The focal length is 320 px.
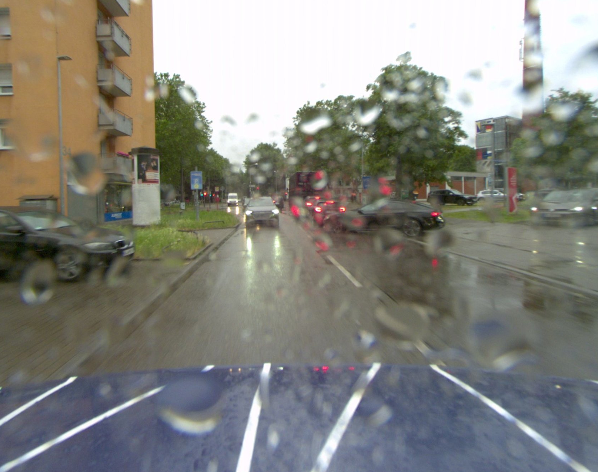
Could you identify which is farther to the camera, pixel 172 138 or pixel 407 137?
pixel 172 138

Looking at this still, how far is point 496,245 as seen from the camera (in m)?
10.9

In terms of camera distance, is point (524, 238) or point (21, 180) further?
point (21, 180)

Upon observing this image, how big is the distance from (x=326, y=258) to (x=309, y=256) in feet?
2.04

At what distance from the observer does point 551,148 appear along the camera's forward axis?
25707 millimetres

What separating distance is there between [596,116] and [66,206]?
3651 cm

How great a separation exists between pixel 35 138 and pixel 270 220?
12.7 metres

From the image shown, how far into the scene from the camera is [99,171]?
60.6ft

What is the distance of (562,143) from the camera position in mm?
25276

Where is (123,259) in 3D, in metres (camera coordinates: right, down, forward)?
(-3.62, 0.48, 6.38)

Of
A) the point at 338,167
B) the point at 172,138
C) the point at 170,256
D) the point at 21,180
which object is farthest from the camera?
the point at 338,167

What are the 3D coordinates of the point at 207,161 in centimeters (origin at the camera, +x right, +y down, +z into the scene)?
(-1710, -1376, 5682)

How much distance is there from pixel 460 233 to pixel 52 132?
19410 mm

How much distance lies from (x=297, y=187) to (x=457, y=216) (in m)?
15.4

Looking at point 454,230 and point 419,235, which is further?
point 454,230

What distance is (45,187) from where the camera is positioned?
14.8m

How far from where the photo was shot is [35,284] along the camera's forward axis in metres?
6.15

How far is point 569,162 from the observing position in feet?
88.1

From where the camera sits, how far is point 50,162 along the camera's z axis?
14689 mm

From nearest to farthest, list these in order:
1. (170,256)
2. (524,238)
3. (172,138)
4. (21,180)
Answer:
(170,256) < (524,238) < (21,180) < (172,138)

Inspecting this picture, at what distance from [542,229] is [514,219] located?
436 cm

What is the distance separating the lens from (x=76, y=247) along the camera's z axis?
5713 mm

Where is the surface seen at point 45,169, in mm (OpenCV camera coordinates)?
(-12697, -3283, 14709)
